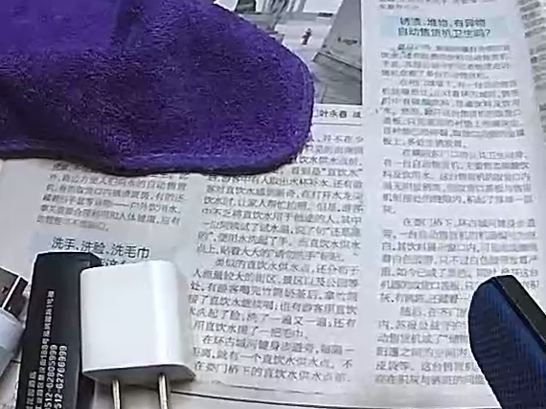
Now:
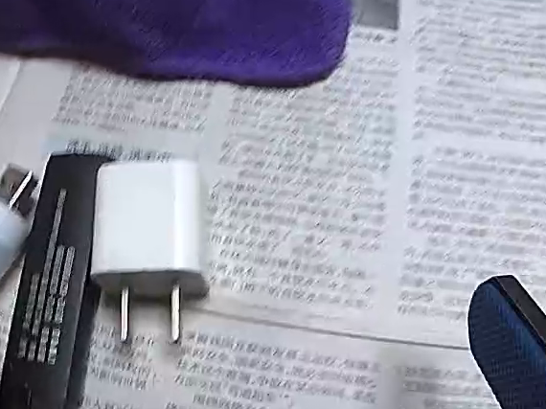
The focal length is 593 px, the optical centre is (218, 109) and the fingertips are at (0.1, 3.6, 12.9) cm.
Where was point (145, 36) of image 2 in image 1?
[116, 135]
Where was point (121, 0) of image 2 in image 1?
[90, 102]
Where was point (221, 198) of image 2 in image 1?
[201, 287]
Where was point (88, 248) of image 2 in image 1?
[78, 345]
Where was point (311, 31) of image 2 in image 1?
[276, 115]
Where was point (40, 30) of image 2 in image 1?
[16, 133]
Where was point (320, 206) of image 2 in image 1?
[295, 287]
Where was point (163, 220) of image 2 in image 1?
[144, 319]
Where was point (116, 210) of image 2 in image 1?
[100, 311]
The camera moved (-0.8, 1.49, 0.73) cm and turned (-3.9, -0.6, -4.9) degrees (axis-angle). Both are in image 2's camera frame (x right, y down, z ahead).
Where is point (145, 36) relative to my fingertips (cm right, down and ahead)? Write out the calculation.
In image 1: (116, 135)
Lens distortion: small
Corrected for the turn = (116, 135) rotated by (3.9, 0.6, 4.9) degrees = (122, 86)
Disparity in y = 86 - 36 = 50 px
Pixels from centre = 86 - 109 = -23 px
Depth = (focal length * move down - pixels from centre * move ahead) / disparity = (593 * 1.49 - (-23) * 0.73) / 50 = (883.57 - (-16.79)) / 50 = 900.36 / 50 = 18.0 cm
Right of the camera = (x - centre x) * depth / focal length = (145 - 218) * 18.0 / 593 = -2.2 cm
Down from the camera = (y - centre y) * depth / focal length = (36 - 109) * 18.0 / 593 = -2.2 cm
Offset = (right, down, depth) - fingertips = (-2.2, -2.2, 18.0) - (0.1, 3.6, 12.9) = (-2.3, -5.8, 5.1) cm
Between the fingers? no
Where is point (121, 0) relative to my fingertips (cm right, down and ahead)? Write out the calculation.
In image 1: (90, 102)
Lens distortion: small
Corrected for the turn = (90, 102) rotated by (3.9, 0.6, 4.9) degrees = (99, 51)
Disparity in y = 51 - 0 = 51 px
Pixels from centre = 51 - 109 = -58 px
Depth = (focal length * move down - pixels from centre * move ahead) / disparity = (593 * 1.49 - (-58) * 0.73) / 51 = (883.57 - (-42.34)) / 51 = 925.91 / 51 = 18.2 cm
Right of the camera = (x - centre x) * depth / focal length = (121 - 218) * 18.2 / 593 = -3.0 cm
Down from the camera = (y - centre y) * depth / focal length = (0 - 109) * 18.2 / 593 = -3.3 cm
Offset = (right, down, depth) - fingertips = (-3.0, -3.3, 18.2) - (0.1, 3.6, 12.9) = (-3.1, -6.9, 5.3) cm
Between the fingers? no
